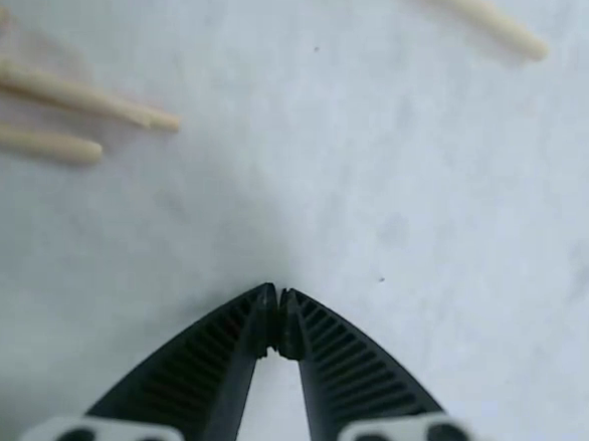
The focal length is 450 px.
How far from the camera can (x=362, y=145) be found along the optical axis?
0.142 meters

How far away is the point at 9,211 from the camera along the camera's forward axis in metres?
0.130

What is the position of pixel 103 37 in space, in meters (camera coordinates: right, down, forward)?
(-0.052, -0.050, 0.125)

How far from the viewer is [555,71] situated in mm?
148

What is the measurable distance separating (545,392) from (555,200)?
0.076 m

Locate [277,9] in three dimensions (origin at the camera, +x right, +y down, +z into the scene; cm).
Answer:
(-0.5, -6.0, 13.0)

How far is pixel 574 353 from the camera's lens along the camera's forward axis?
0.173 metres

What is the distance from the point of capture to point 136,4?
124mm

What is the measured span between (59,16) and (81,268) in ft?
0.230

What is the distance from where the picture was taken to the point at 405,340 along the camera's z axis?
0.158m

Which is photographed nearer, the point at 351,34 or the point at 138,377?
the point at 138,377

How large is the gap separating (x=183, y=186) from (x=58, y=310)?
5.3cm

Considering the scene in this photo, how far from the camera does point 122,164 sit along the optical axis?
0.433 feet

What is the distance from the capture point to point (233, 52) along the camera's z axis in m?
0.131

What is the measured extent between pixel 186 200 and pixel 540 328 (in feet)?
0.447

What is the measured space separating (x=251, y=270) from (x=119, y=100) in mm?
63

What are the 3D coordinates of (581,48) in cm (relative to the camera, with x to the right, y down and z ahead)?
(9.4, -5.6, 14.7)

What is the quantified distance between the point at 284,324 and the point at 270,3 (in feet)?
0.295

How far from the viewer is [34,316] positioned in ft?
0.447

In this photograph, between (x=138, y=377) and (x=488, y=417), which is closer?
(x=138, y=377)
